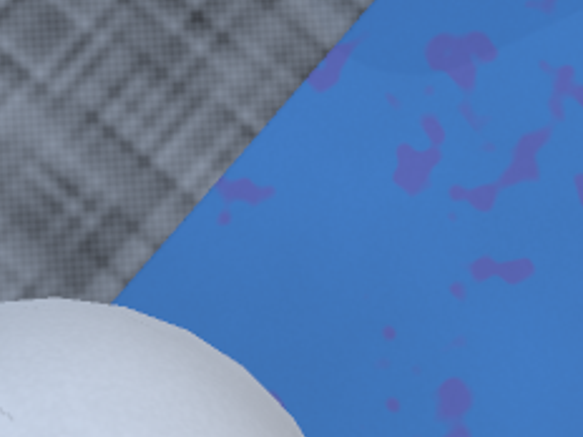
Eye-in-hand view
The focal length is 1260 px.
The camera sees point [174, 114] at a depth of 179 millimeters.
Point [335, 259] appears at a camera distance of 179 millimeters.
Along the camera's viewing axis, point [232, 204] is 179 millimeters out.
Point [395, 217] is at a depth of 181 millimeters.
The distance from point [174, 114] to point [335, 259] is 31 millimeters.
Relative to the camera, point [302, 76] sits at a depth of 183 millimeters.
Along the camera's viewing axis, point [16, 179] is 175 millimeters out.
